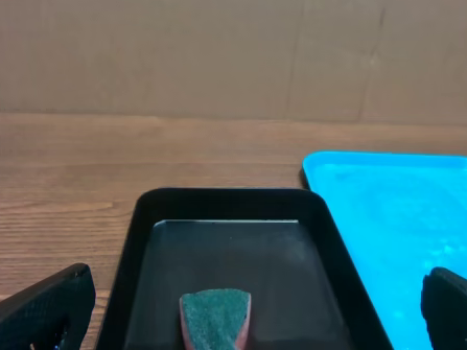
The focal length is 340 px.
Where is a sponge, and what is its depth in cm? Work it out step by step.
Location: (214, 309)
Edges: (180, 319), (249, 319)
Span in pixels = 249 - 180 = 69 px
True span: about 4.9 cm
Distance = focal length * true span / span in pixels = 340 * 4.9 / 69 = 24.1 cm
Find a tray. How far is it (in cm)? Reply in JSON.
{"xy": [430, 210], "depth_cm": 41.9}
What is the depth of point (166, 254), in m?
0.32
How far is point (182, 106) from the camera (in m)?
0.60
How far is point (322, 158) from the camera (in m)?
0.49
